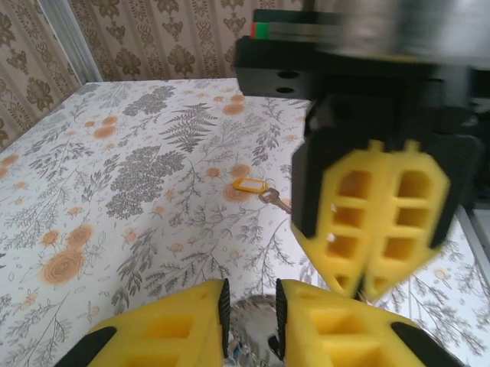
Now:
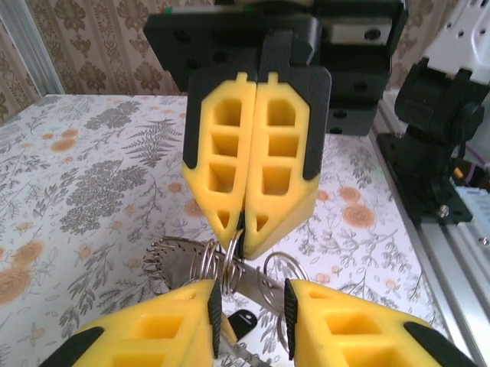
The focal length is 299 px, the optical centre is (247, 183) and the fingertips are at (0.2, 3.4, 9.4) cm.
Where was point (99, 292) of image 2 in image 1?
[145, 274]
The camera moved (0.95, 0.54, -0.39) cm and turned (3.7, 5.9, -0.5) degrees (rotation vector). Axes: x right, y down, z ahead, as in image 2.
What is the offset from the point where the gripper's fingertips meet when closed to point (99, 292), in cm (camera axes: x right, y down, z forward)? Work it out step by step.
Match in image 1: (145, 274)
Lens distortion: small
Without the rotation = (145, 274) rotated by (-3.7, -5.9, 0.5) degrees = (105, 299)
Disparity in y = 299 - 292 = 7 px, too small to triangulate
Depth by eye ≈ 30.0 cm
Right of the camera ≈ -15.1 cm
Down from the camera ≈ 11.0 cm
Offset = (right, down, depth) - fingertips = (-15.1, 11.0, 30.0) - (0.2, 3.4, 9.4) = (-15.3, 7.6, 20.6) cm
Between the fingers? no
